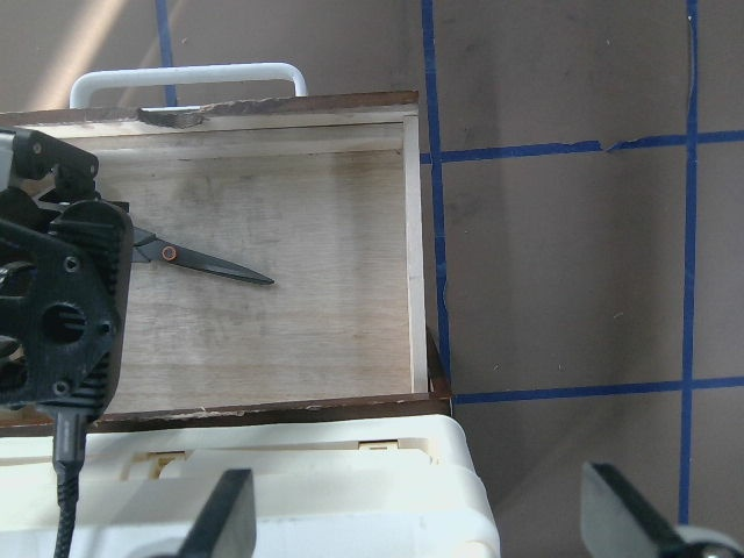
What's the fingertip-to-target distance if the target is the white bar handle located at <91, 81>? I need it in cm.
Around 34.9 cm.
